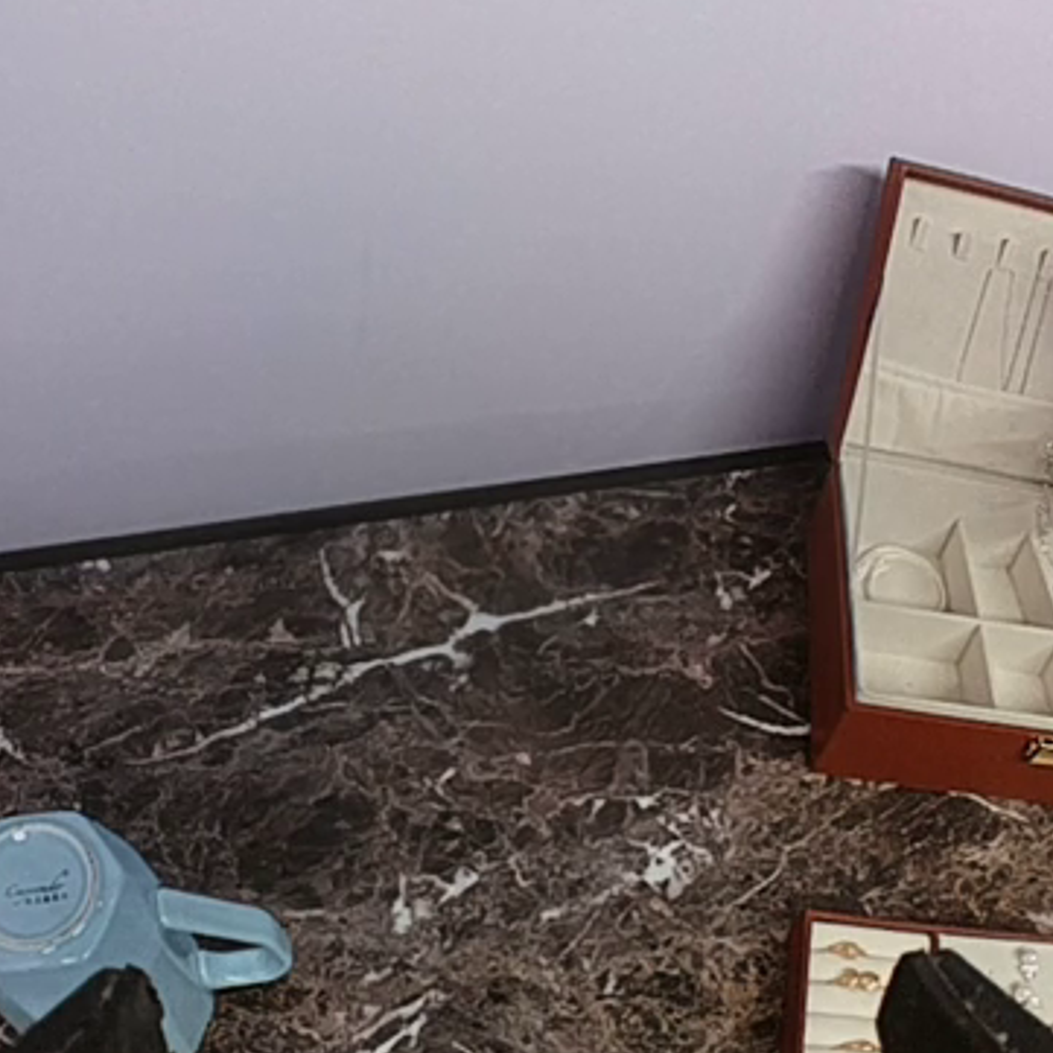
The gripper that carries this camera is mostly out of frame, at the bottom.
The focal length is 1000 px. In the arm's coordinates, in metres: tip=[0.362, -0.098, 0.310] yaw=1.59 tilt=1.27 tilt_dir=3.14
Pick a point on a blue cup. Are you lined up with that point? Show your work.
Blue cup: pixel (53, 905)
Where the gripper would land if lowered vertically: below the image
Error right in the image ≈ -0.134 m
Error up in the image ≈ 0.090 m
Image right, in the arm's axes = (cos(yaw), sin(yaw)) = (cos(1.59), sin(1.59)) = (-0.019, 1.000)
Image up, in the arm's axes = (-sin(yaw), cos(yaw)) = (-1.000, -0.019)
Move = error right × image right + error up × image up = -0.134 × (-0.019, 1.000) + 0.090 × (-1.000, -0.019) = (-0.087, -0.136) m
Goal = tip + move = (0.362, -0.098) + (-0.087, -0.136) = (0.275, -0.234) m
Length of the move = √((-0.087)² + (-0.136)²) = 0.161 m
Lined up (within 0.02 m)? 0.161 ≥ 0.02, so no
